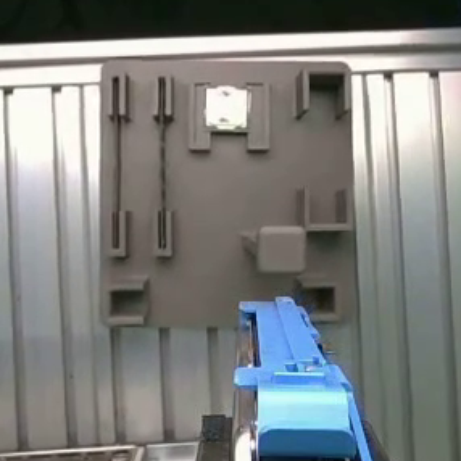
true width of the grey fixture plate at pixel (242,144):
20.2 centimeters
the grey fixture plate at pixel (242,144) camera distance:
52.6 centimeters
